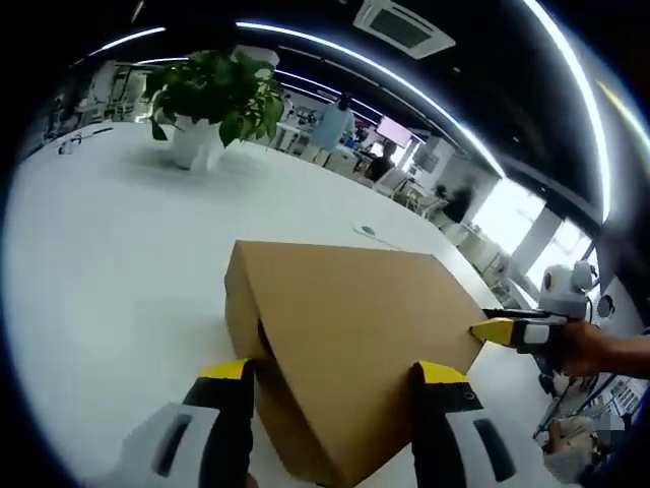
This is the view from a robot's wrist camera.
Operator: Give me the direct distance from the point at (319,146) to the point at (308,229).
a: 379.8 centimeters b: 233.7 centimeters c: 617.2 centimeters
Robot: b: 233.7 centimeters
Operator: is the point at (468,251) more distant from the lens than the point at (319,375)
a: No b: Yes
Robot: b: Yes
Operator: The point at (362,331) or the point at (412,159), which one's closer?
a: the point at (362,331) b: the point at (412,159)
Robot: a: the point at (362,331)
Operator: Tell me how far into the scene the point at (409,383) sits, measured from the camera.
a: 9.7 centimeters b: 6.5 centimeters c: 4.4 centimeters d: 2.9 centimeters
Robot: a: 9.7 centimeters
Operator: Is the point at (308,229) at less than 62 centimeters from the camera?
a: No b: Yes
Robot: b: Yes
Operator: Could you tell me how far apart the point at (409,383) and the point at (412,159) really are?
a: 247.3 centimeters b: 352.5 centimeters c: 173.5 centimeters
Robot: b: 352.5 centimeters
